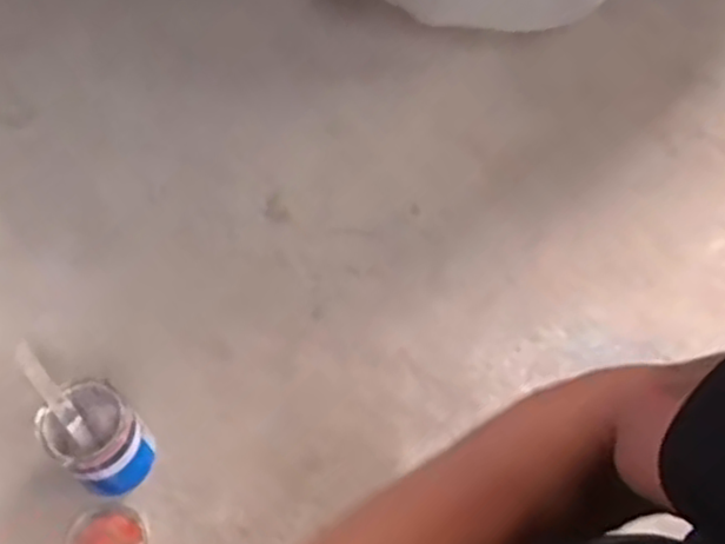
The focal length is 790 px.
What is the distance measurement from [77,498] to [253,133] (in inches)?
37.36

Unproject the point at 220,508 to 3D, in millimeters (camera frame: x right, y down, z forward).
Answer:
(-266, 443, 1480)

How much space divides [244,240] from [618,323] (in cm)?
85.8

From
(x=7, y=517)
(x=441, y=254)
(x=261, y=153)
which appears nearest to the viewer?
(x=7, y=517)

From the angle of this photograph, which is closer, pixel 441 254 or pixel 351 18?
pixel 441 254

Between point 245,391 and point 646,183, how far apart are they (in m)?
1.001

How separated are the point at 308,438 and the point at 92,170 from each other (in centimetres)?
92.7

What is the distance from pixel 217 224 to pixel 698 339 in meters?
1.095

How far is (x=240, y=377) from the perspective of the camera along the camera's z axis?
1.549 metres

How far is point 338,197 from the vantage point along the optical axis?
180.4 centimetres

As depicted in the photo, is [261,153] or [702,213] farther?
[261,153]

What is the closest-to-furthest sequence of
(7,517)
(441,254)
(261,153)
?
(7,517)
(441,254)
(261,153)

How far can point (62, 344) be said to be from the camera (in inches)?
71.97

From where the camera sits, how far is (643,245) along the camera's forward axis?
1.709 metres

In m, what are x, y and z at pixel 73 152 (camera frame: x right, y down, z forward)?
(-0.731, -0.302, 1.981)

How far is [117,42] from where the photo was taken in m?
2.171

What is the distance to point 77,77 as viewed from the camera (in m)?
2.073

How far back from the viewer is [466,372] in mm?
1557

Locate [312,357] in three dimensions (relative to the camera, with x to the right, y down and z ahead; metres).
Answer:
(-0.099, 0.169, 1.569)

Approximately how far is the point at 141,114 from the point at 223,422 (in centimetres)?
89.6

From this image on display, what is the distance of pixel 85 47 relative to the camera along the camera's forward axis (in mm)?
2202

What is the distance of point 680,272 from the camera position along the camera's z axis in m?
1.662

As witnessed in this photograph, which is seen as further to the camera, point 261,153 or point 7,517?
point 261,153
